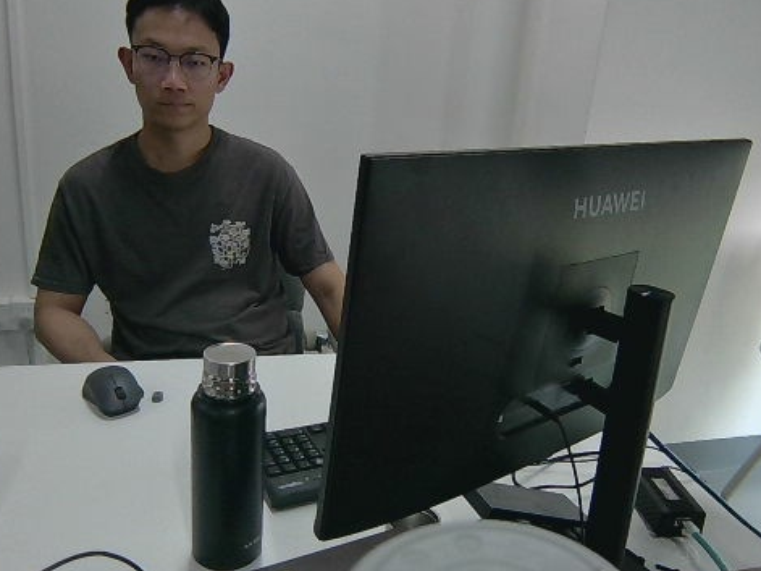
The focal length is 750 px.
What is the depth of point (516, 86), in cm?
210.3
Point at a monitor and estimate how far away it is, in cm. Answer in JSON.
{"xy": [485, 251], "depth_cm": 57.3}
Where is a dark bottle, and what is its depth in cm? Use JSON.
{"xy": [230, 400], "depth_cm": 69.5}
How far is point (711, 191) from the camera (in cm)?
77.9
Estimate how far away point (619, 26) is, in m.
1.757
